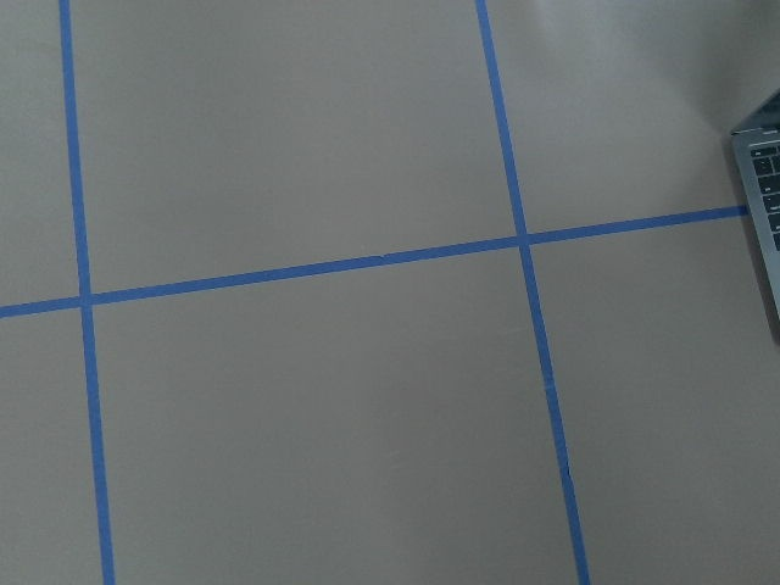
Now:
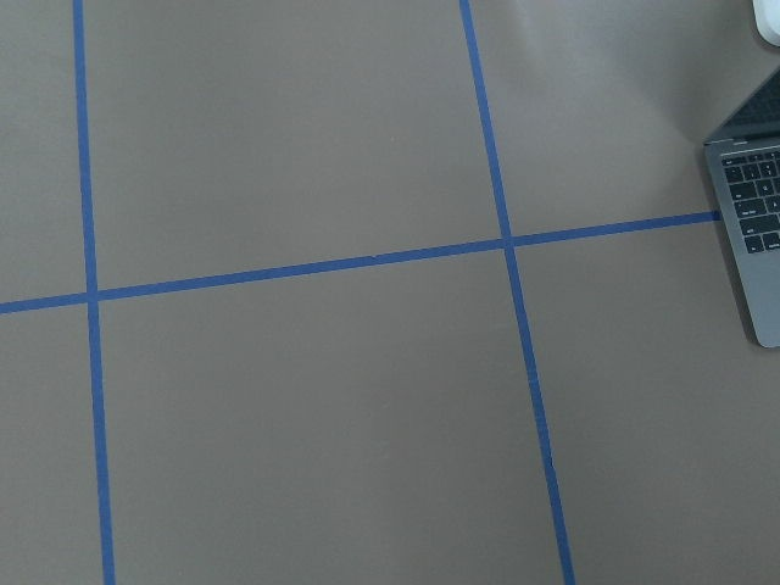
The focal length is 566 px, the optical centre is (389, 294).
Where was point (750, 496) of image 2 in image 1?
[774, 505]
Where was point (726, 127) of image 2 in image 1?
[757, 115]
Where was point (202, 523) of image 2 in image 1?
[206, 537]
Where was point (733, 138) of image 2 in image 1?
[762, 127]
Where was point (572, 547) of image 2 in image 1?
[589, 560]
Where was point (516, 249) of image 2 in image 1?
[532, 247]
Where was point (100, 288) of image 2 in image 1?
[94, 291]
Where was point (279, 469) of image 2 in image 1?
[285, 481]
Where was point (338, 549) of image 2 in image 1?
[346, 562]
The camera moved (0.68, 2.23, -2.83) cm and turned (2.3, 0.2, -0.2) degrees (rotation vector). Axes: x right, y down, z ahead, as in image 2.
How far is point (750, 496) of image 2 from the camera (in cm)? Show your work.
Match in image 1: (774, 505)
Lens distortion: small
Without the rotation = (774, 505) rotated by (-2.3, -0.2, 0.2) degrees = (776, 532)
Shift in y = 532 - 496 = 36 px
Pixels from centre = 532 - 294 = 238 px
Depth = (focal length * move down - pixels from centre * move ahead) / shift = (566 * 2.23 - 238 * (-2.83)) / 36 = (1262.18 - (-673.54)) / 36 = 1935.72 / 36 = 53.8 cm
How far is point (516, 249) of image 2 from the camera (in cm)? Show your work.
Match in image 1: (532, 247)
Lens distortion: small
Without the rotation = (532, 247) rotated by (-2.3, -0.2, 0.2) degrees = (530, 270)
Shift in y = 270 - 249 = 21 px
Pixels from centre = 270 - 294 = -24 px
Depth = (focal length * move down - pixels from centre * move ahead) / shift = (566 * 2.23 - (-24) * (-2.83)) / 21 = (1262.18 - 67.92) / 21 = 1194.26 / 21 = 56.9 cm
